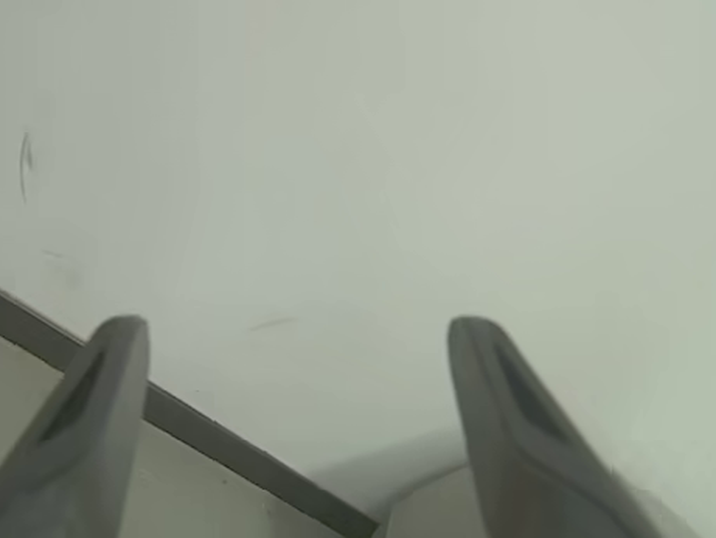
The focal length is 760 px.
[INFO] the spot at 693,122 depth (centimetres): 60
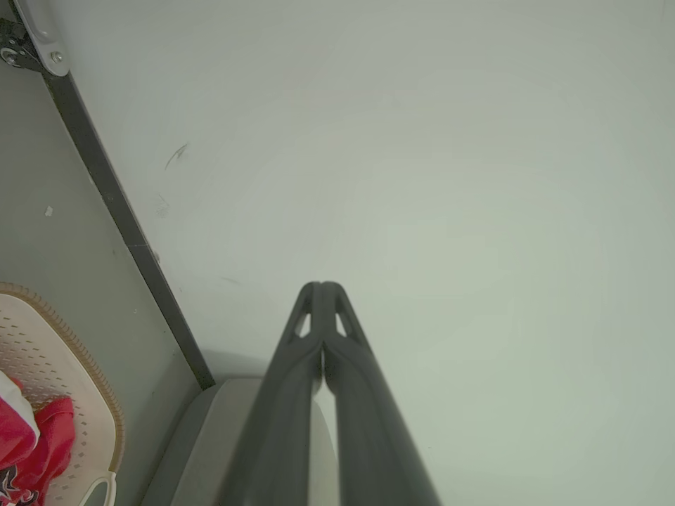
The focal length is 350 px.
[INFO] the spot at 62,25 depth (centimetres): 45
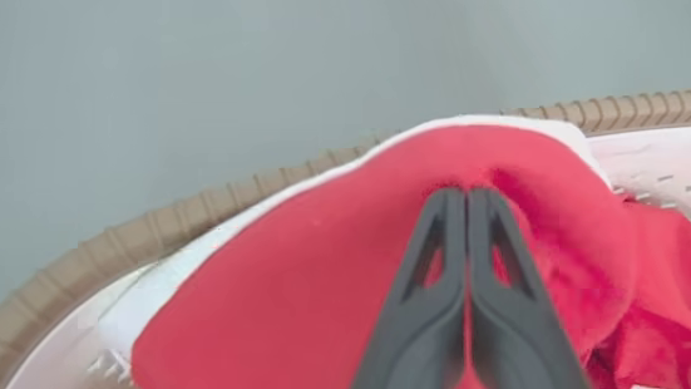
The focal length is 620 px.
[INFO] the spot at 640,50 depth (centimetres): 37
